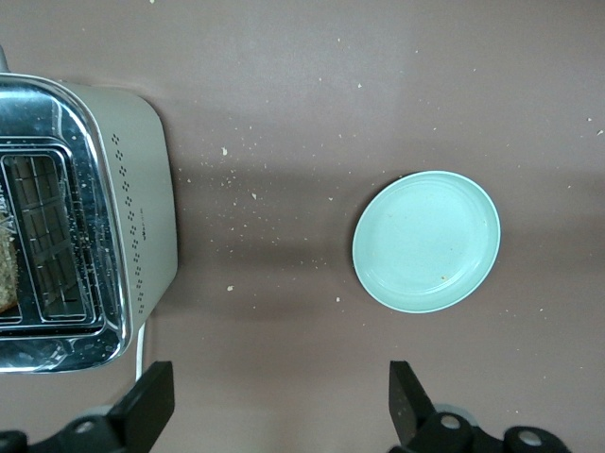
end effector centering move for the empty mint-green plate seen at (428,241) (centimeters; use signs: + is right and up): 17.8, 1.8
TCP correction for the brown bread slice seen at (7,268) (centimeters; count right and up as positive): -22.7, 2.1
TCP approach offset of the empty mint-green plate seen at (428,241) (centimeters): 33.9
